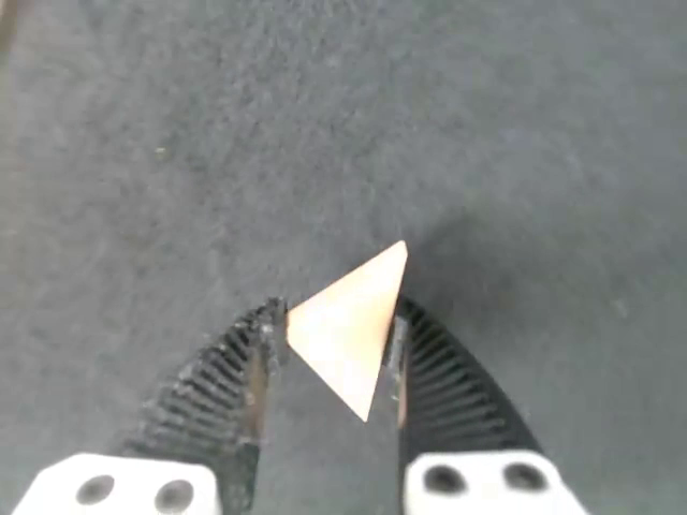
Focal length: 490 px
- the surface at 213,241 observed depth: 14.7 cm
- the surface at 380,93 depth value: 12.5 cm
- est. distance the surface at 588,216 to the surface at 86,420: 18.9 cm
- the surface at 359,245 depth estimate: 14.6 cm
